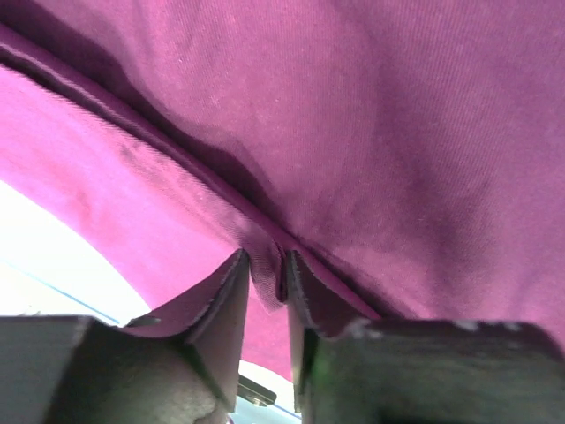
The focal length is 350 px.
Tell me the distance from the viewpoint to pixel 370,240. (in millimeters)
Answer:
142 millimeters.
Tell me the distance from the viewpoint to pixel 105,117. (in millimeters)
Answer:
123 millimeters.
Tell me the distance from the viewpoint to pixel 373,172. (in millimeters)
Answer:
117 millimeters.
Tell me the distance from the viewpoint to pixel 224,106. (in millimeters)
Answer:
121 millimeters.
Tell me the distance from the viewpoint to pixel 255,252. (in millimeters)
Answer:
147 millimeters.
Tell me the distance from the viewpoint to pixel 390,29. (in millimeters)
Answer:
83 millimeters.
